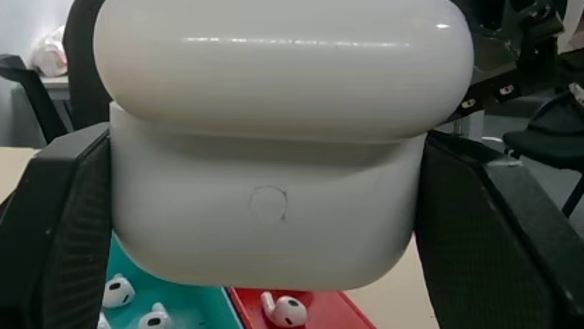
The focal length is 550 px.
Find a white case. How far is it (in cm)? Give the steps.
Location: (263, 140)
Opposite edges: (110, 126), (423, 143)
Size in pixels = sqrt((423 - 110)^2 + (143 - 126)^2) = 313 px
Physical size: about 5.0 cm
Distance = focal length * physical size / size in pixels = 550 * 5.0 / 313 = 8.8 cm
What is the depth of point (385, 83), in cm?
7.4
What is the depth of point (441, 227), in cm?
8.4
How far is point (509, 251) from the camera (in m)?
0.065
